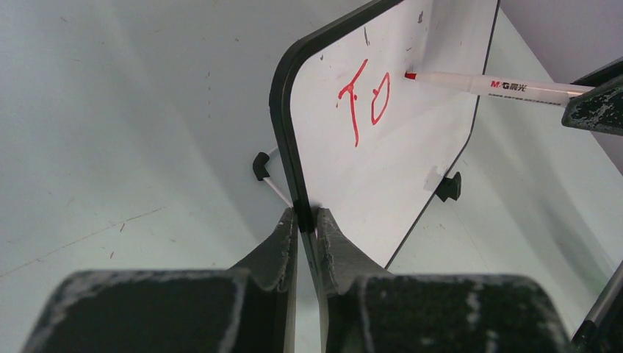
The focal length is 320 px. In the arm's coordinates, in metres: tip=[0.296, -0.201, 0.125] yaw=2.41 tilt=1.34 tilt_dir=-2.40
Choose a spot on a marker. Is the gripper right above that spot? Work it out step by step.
Marker: pixel (528, 91)
Going straight down, the gripper lands at: (253, 263)
Offset right in the image ≈ 0.088 m
Offset up in the image ≈ 0.055 m
Image right, in the arm's axes = (cos(yaw), sin(yaw)) = (cos(2.41), sin(2.41)) = (-0.744, 0.668)
Image up, in the arm's axes = (-sin(yaw), cos(yaw)) = (-0.668, -0.744)
Move = offset right · image right + offset up · image up = 0.088 · (-0.744, 0.668) + 0.055 · (-0.668, -0.744) = (-0.102, 0.018) m
Target = tip + move = (0.296, -0.201) + (-0.102, 0.018) = (0.194, -0.183) m
Distance to move = √((-0.102)² + 0.018²) = 0.104 m
Lined up (within 0.02 m)? 0.104 ≥ 0.02, so no
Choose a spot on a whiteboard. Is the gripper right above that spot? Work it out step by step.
Whiteboard: pixel (372, 129)
Going straight down, the gripper lands at: (253, 263)
Offset right in the image ≈ 0.030 m
Offset up in the image ≈ 0.049 m
Image right, in the arm's axes = (cos(yaw), sin(yaw)) = (cos(2.41), sin(2.41)) = (-0.744, 0.668)
Image up, in the arm's axes = (-sin(yaw), cos(yaw)) = (-0.668, -0.744)
Move = offset right · image right + offset up · image up = 0.030 · (-0.744, 0.668) + 0.049 · (-0.668, -0.744) = (-0.055, -0.016) m
Target = tip + move = (0.296, -0.201) + (-0.055, -0.016) = (0.241, -0.217) m
Distance to move = √((-0.055)² + (-0.016)²) = 0.057 m
Lined up (within 0.02 m)? 0.057 ≥ 0.02, so no
